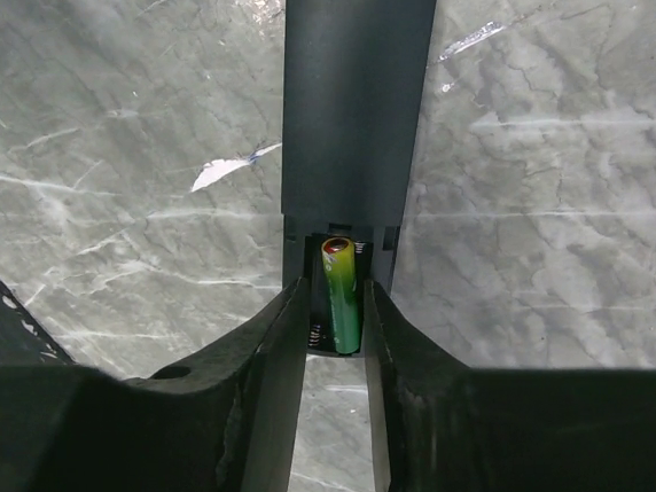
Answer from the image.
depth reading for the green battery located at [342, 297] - 5.8 inches.
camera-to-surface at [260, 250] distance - 6.4 inches.
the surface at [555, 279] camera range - 5.8 inches.
